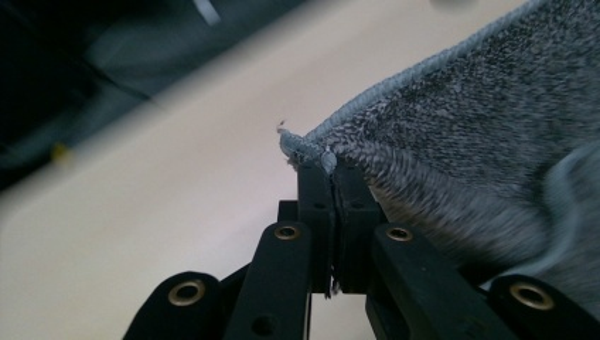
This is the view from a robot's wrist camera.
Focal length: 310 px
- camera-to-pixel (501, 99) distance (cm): 15.7
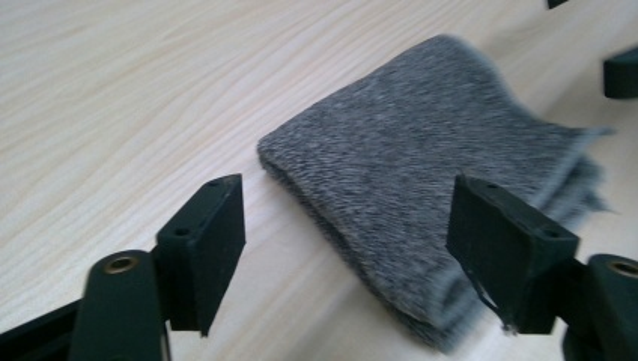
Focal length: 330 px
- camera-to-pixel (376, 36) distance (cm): 25.9
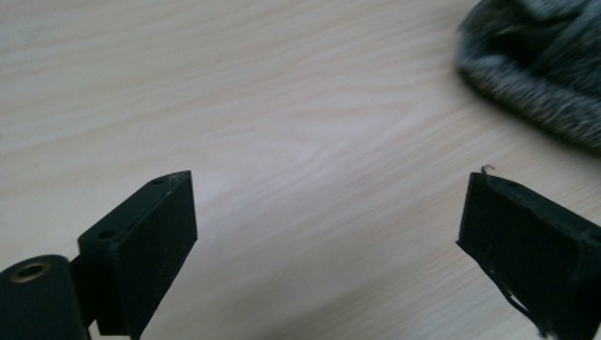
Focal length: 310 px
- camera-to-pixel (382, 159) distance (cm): 15.9
